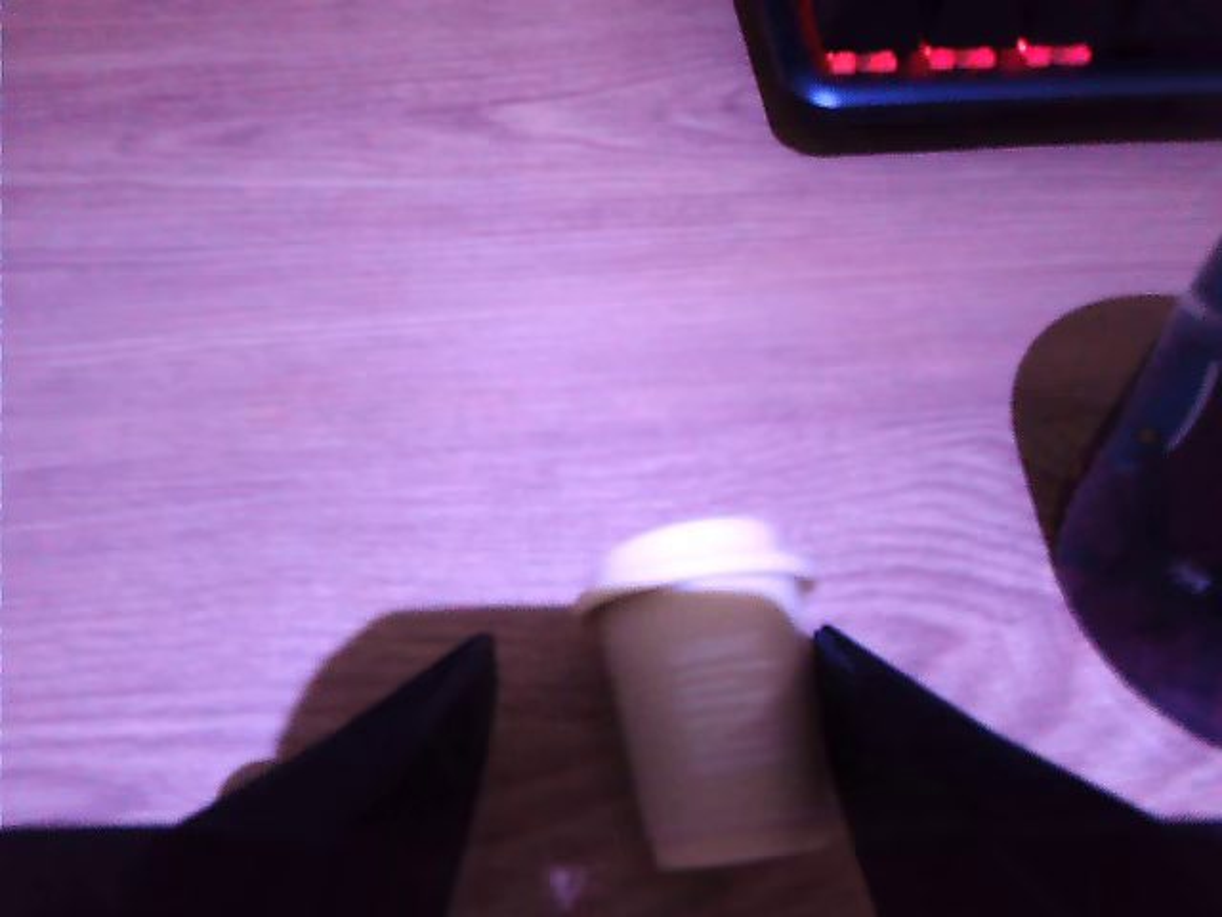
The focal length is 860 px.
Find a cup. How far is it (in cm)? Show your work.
Position in the image: (694, 602)
Edge pixels: (682, 523), (739, 862)
Size in pixels = √((739 - 682)² + (862 - 523)²) = 344 px
Real size ≈ 4.3 cm
Depth = focal length × real size / size in pixels = 860 × 4.3 / 344 = 10.8 cm
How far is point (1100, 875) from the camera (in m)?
0.06
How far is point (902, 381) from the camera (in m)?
0.18
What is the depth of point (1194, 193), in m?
0.21
